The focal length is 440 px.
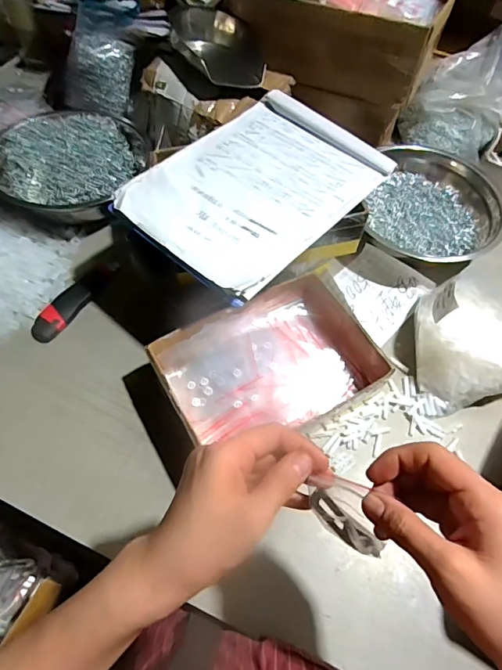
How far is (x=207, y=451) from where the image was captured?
29.4cm

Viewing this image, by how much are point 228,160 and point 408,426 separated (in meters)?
0.411

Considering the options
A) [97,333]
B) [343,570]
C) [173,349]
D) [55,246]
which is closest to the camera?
[343,570]

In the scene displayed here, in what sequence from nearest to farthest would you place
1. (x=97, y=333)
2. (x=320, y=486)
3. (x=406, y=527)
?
1. (x=406, y=527)
2. (x=320, y=486)
3. (x=97, y=333)

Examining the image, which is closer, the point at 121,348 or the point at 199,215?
the point at 199,215

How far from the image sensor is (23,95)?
87.5cm

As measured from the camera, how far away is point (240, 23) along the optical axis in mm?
682

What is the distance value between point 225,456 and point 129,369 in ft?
1.099

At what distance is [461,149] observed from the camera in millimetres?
781

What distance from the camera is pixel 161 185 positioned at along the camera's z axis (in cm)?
53.8

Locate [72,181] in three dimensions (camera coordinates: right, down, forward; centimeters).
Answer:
(-28.5, -24.5, 70.3)

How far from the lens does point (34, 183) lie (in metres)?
0.706

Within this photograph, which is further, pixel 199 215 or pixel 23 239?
pixel 23 239

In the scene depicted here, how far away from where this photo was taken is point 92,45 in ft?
2.474

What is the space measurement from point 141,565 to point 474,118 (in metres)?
0.863

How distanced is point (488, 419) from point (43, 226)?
2.318 feet

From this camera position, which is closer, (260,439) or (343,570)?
(260,439)

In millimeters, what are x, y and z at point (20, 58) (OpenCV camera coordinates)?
(-480, -576, 919)

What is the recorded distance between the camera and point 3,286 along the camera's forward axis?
0.619m

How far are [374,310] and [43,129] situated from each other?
0.609 m

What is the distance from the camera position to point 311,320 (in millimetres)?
610

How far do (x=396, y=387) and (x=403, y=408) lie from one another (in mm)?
30

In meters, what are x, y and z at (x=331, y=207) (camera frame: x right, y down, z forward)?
(0.096, -0.152, 0.528)
